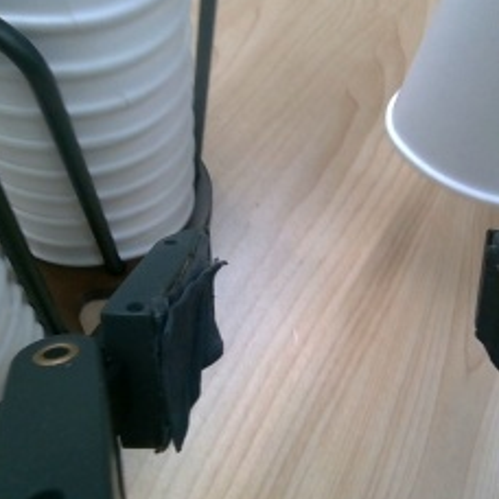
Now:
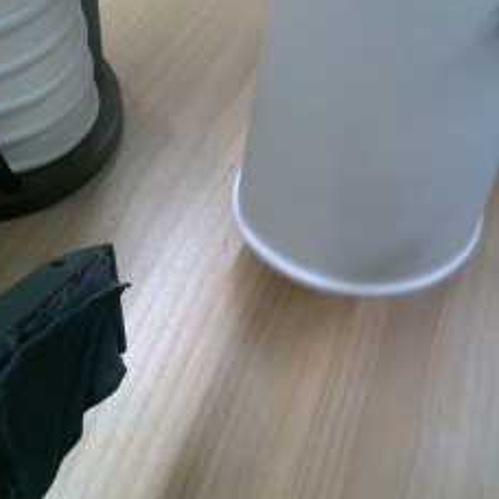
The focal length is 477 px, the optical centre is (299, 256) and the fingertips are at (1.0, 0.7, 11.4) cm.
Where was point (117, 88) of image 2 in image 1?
[209, 183]
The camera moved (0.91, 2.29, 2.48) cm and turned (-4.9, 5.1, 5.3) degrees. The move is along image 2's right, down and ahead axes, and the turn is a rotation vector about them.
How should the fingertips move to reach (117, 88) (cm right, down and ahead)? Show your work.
Same point in image 1: (209, 183)
Lens distortion: small
Without the rotation = (209, 183) rotated by (4.9, -5.1, -5.3) degrees = (154, 150)
Parallax in y = 150 - 88 = 62 px
Pixels from centre = 150 - 256 = -106 px
Depth = (focal length × move down - pixels from centre × move ahead) / parallax = (477 × 2.29 - (-106) × 2.48) / 62 = (1092.33 - (-262.88)) / 62 = 1355.21 / 62 = 21.9 cm
Right of the camera = (x - centre x) × depth / focal length = (117 - 299) × 21.9 / 477 = -8.4 cm
Down from the camera = (y - centre y) × depth / focal length = (88 - 256) × 21.9 / 477 = -7.7 cm
From the fingertips = (right, down, depth) - fingertips = (-8.4, -7.7, 21.9) - (1.0, 0.7, 11.4) = (-9.4, -8.4, 10.5) cm
Is that point where the fingertips would close? no
